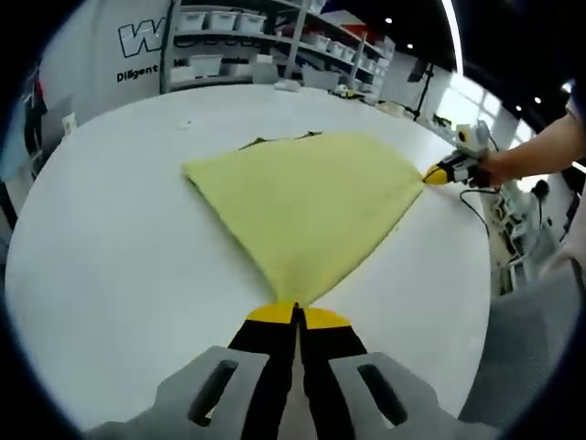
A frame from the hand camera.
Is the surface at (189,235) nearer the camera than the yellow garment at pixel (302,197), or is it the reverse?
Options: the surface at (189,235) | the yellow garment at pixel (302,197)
the surface at (189,235)
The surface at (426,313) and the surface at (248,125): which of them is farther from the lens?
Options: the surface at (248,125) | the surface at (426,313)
the surface at (248,125)
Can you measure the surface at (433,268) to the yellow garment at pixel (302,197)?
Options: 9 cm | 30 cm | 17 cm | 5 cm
17 cm
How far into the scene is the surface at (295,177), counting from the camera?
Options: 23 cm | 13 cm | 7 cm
23 cm
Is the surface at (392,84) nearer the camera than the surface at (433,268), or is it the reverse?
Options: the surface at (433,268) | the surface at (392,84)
the surface at (433,268)
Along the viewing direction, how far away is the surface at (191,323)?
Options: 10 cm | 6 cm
10 cm
